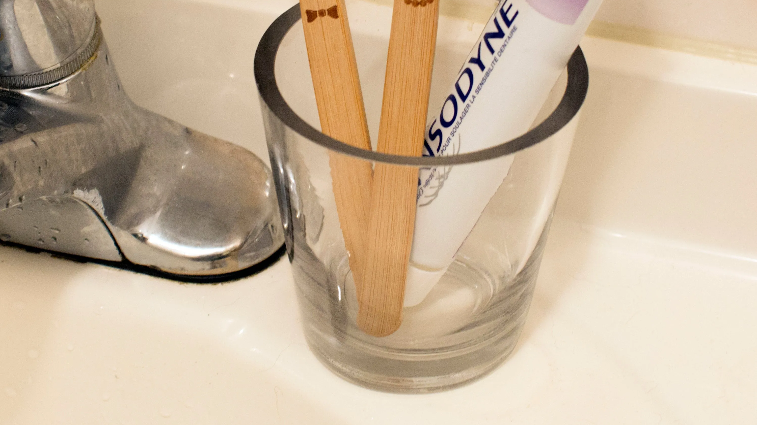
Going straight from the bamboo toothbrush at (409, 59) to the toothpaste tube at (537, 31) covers 2 inches.
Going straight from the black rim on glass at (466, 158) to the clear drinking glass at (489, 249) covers 3 inches.
